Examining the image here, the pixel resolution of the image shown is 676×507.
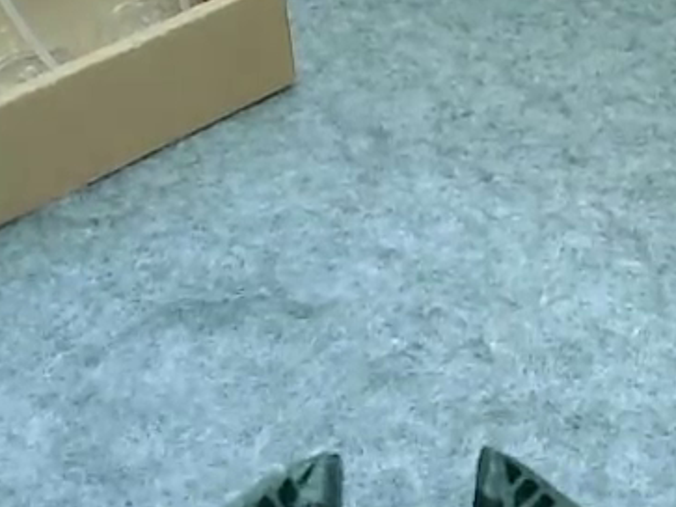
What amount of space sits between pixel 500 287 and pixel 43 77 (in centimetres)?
13.9

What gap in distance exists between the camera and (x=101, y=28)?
323 mm

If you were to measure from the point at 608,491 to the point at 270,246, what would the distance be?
118 mm

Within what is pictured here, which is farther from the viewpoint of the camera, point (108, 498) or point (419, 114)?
point (419, 114)

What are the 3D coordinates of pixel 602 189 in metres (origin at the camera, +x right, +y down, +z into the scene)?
(0.081, -0.020, 0.254)

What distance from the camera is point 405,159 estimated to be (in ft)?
0.887

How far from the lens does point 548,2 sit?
0.316 metres

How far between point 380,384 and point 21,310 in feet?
0.344

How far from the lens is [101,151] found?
0.267m

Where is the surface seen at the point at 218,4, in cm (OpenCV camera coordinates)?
(-3.5, -7.3, 25.9)

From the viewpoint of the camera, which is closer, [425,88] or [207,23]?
[207,23]

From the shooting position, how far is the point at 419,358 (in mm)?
221

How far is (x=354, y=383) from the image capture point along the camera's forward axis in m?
0.218

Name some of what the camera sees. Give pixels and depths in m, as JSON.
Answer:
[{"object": "box", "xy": [69, 129], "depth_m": 0.255}]

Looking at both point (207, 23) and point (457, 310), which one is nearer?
point (457, 310)

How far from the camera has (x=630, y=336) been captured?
21.9cm

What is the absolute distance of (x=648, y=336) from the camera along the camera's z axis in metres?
0.218

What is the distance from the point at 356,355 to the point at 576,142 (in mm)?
105
